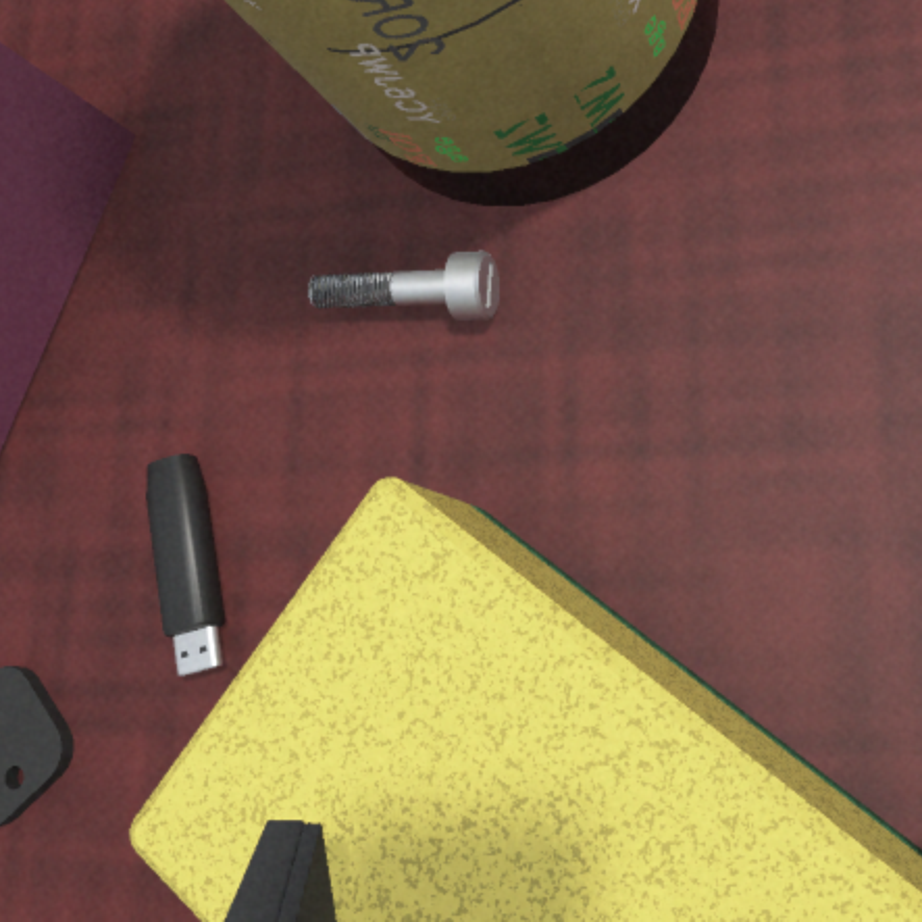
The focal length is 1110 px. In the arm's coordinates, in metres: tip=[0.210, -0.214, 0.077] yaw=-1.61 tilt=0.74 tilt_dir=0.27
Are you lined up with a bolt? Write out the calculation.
Bolt: pixel (454, 286)
Spot straight below the gripper: (682, 877)
Error right in the picture: about -0.040 m
Error up in the picture: about 0.084 m
Picture right, in the arm's axes = (cos(yaw), sin(yaw)) = (cos(-1.61), sin(-1.61)) = (-0.039, -0.999)
Picture up, in the arm's axes = (-sin(yaw), cos(yaw)) = (0.999, -0.039)
Move = error right * picture right + error up * picture up = -0.040 * (-0.039, -0.999) + 0.084 * (0.999, -0.039) = (0.085, 0.037) m
Goal = tip + move = (0.210, -0.214) + (0.085, 0.037) = (0.295, -0.177) m
Distance to move = sqrt(0.085^2 + 0.037^2) = 0.093 m
Lined up (within 0.02 m)? 0.093 >= 0.02, so no
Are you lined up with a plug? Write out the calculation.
Plug: pixel (186, 562)
Spot straight below the gripper: (682, 877)
Error right in the picture: about -0.090 m
Error up in the picture: about 0.041 m
Picture right, in the arm's axes = (cos(yaw), sin(yaw)) = (cos(-1.61), sin(-1.61)) = (-0.039, -0.999)
Picture up, in the arm's axes = (-sin(yaw), cos(yaw)) = (0.999, -0.039)
Move = error right * picture right + error up * picture up = -0.090 * (-0.039, -0.999) + 0.041 * (0.999, -0.039) = (0.044, 0.088) m
Goal = tip + move = (0.210, -0.214) + (0.044, 0.088) = (0.254, -0.126) m
Distance to move = sqrt(0.044^2 + 0.088^2) = 0.098 m
Lined up (within 0.02 m)? 0.098 >= 0.02, so no
